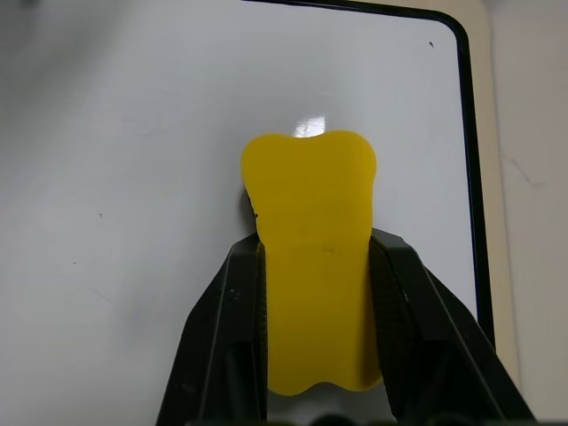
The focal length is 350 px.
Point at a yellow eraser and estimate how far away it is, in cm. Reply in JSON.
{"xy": [311, 257], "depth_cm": 8.8}
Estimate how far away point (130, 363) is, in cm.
9.7
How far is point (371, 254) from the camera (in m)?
0.087
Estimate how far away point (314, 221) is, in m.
0.090
